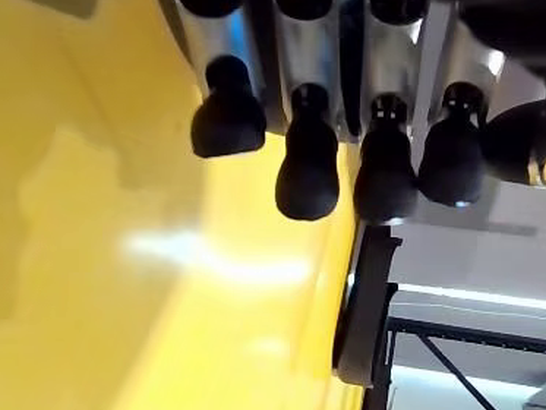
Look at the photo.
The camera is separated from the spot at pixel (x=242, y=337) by 21.8 cm.
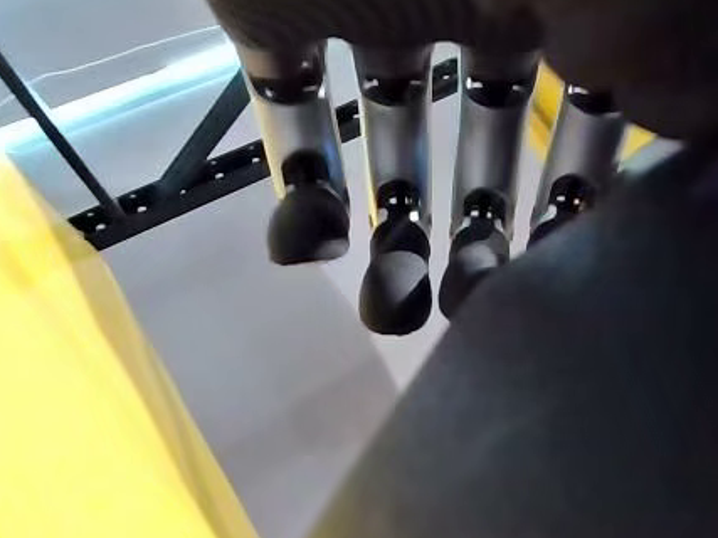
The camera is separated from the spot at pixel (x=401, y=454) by 7.0 cm.
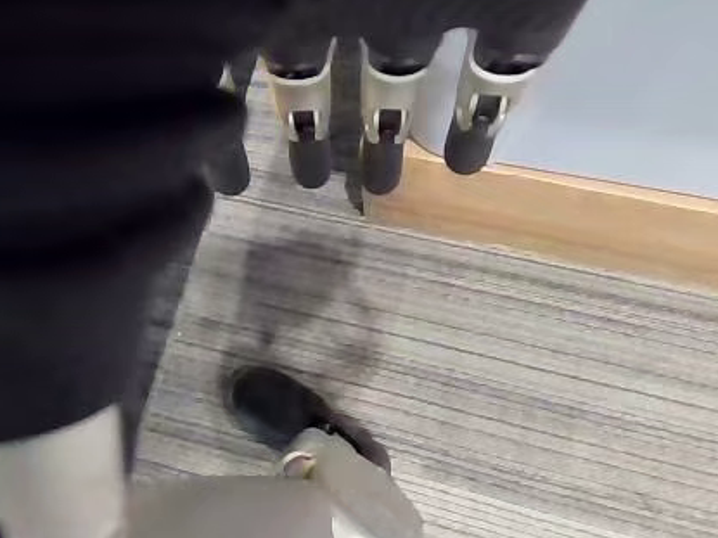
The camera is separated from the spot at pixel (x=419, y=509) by 59.7 cm.
